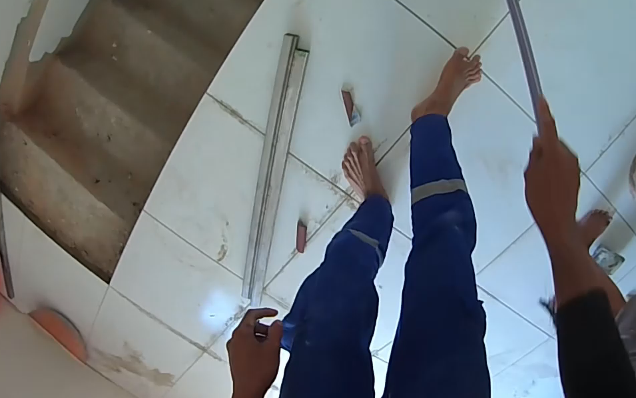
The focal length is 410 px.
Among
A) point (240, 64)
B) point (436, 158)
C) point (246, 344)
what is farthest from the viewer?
point (240, 64)

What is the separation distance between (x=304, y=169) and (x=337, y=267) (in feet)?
1.617

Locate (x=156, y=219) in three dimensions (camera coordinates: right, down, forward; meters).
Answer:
(-0.563, 0.079, 1.355)

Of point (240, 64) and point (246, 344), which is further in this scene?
point (240, 64)

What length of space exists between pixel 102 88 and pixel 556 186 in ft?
5.577

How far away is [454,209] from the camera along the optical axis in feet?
2.366

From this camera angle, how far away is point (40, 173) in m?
1.461

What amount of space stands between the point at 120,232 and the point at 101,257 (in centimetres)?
20.6

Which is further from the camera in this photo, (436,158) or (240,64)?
(240,64)

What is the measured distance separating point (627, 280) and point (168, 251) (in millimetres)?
1691

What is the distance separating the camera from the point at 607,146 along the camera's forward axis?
0.992 metres

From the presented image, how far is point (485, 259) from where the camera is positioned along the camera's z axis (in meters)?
1.233

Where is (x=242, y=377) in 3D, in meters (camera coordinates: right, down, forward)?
(-0.104, 0.242, 0.512)

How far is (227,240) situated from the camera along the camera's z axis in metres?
1.345

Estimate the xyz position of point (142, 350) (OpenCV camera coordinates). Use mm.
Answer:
(-888, 772, 1842)

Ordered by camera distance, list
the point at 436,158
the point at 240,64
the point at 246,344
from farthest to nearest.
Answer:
the point at 240,64, the point at 436,158, the point at 246,344

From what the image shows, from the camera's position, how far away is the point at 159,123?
159.8cm

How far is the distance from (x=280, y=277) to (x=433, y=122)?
2.493 feet

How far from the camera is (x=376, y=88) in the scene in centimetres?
102.1

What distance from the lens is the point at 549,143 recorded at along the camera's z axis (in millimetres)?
471

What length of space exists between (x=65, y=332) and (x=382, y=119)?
2.101 m

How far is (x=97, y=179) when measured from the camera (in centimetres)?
150.2
